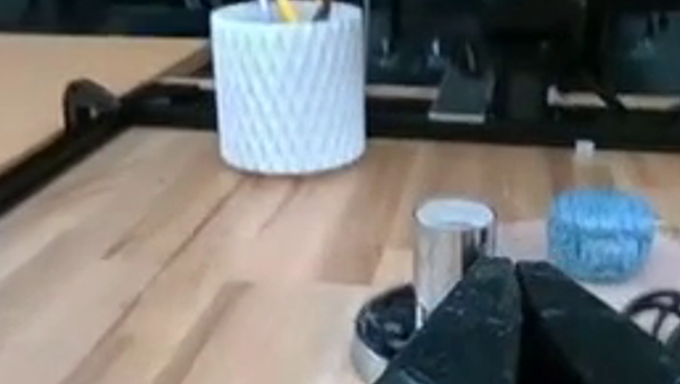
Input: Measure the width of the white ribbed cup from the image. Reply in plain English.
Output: The white ribbed cup measures 0.114 m across.
